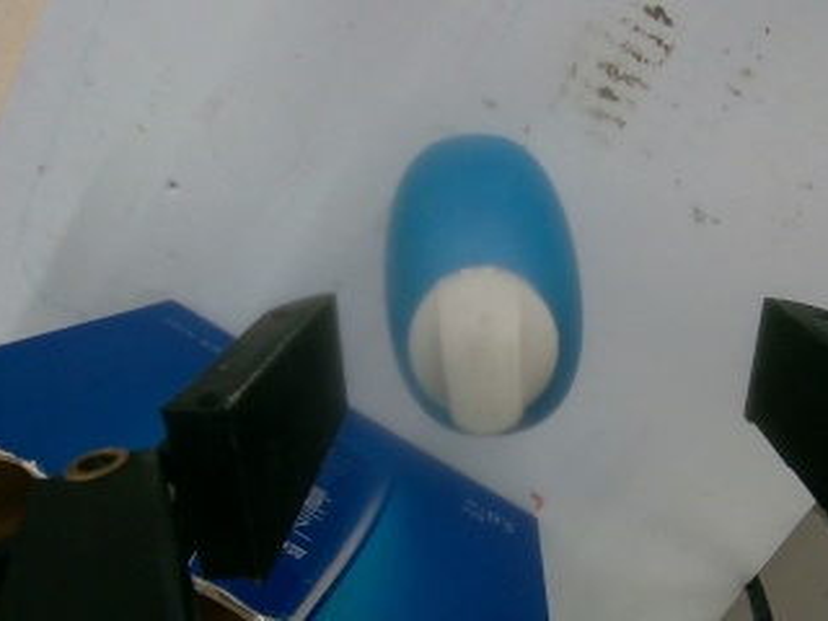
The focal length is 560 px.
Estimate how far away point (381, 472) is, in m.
0.283
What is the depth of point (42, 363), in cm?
20.7
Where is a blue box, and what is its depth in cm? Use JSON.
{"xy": [410, 547], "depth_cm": 24.4}
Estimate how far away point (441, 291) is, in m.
0.123
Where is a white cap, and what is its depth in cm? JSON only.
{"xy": [482, 337], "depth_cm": 11.4}
